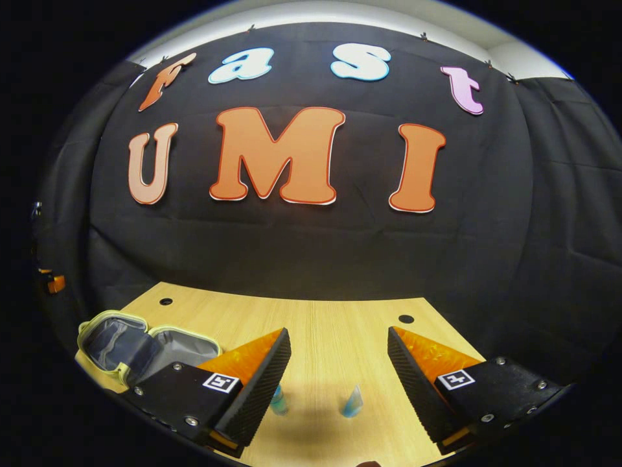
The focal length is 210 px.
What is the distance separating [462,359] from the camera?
0.232ft

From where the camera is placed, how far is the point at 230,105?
46.4 centimetres

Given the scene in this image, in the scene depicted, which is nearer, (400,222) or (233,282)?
(400,222)

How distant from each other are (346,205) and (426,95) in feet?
1.636

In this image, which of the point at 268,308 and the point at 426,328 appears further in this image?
the point at 268,308

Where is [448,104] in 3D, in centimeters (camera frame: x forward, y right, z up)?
(44.8, 42.9, 49.6)

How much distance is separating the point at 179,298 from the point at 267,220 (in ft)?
1.574

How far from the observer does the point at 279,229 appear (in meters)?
0.599

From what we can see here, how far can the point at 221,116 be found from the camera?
473 mm

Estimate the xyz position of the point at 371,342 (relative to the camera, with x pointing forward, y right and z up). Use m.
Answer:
(0.471, 0.154, -0.330)

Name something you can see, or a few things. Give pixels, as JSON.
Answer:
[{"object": "tube", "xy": [352, 403]}, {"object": "bottle", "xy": [278, 401]}, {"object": "suitcase", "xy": [141, 347]}]

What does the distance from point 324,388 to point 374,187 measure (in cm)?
57.9

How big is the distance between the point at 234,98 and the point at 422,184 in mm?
627

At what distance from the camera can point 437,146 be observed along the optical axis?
502 millimetres

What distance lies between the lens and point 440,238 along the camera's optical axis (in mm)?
605

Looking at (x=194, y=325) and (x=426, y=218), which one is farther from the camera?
(x=426, y=218)

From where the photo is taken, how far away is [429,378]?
64mm

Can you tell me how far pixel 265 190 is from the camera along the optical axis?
21.70 inches
